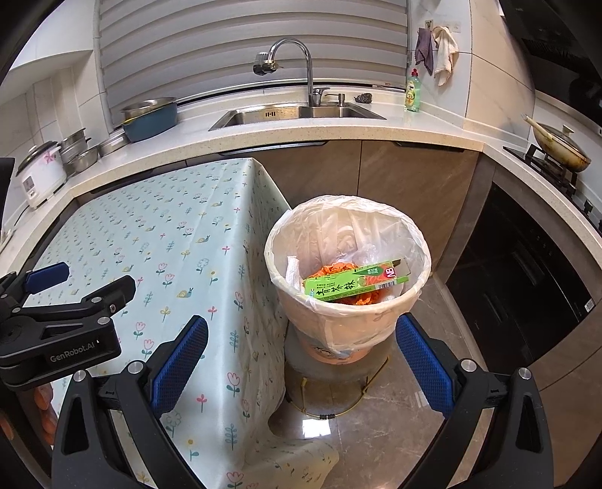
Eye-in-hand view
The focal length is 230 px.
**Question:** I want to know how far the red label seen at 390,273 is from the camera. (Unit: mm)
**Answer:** 336 mm.

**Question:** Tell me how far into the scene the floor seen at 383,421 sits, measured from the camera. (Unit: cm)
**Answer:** 67.6 cm.

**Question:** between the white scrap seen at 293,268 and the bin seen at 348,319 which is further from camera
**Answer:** The white scrap.

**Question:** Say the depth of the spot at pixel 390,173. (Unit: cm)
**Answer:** 68.1 cm.

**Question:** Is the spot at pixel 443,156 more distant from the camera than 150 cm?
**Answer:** Nope.

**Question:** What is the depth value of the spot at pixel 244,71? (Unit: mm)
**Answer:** 849 mm.

